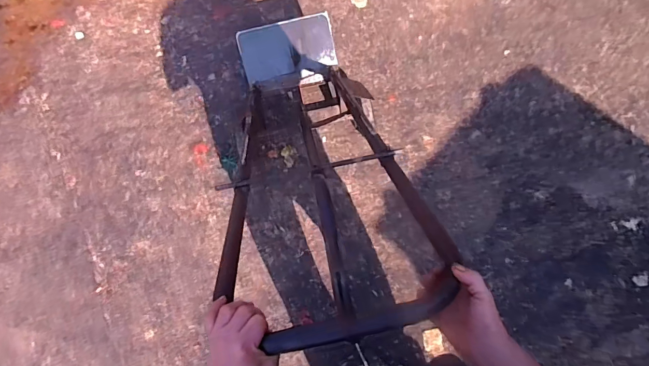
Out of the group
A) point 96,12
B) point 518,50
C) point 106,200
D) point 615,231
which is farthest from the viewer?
point 96,12

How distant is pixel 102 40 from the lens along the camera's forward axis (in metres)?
1.92

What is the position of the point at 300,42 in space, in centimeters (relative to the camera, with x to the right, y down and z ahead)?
(-9.5, -56.2, 156.9)

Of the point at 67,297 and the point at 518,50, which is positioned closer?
the point at 67,297

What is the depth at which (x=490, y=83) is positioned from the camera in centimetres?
170.4

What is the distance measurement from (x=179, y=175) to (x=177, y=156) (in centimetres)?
9.5

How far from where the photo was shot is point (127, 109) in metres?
1.78

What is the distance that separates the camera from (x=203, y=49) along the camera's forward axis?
186.1cm

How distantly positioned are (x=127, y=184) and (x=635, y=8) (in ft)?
7.96

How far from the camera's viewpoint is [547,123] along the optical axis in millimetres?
1686

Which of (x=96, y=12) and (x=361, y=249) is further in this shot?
(x=96, y=12)

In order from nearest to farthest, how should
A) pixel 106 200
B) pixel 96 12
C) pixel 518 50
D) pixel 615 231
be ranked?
pixel 615 231, pixel 106 200, pixel 518 50, pixel 96 12

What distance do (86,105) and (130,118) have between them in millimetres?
235

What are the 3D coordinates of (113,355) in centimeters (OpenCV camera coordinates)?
(-75.5, 61.7, 139.8)

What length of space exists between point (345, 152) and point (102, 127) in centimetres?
109.3

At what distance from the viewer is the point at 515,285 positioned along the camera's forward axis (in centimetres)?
136.5

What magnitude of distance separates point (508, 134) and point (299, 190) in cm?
89.8

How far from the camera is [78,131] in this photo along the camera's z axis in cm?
176.1

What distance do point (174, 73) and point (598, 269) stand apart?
1.92 metres

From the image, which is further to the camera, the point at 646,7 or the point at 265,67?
the point at 646,7

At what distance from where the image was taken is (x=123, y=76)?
6.008 feet

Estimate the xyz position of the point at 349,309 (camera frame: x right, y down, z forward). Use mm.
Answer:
(47, 237, 733)

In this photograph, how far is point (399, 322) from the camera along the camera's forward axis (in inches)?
20.92
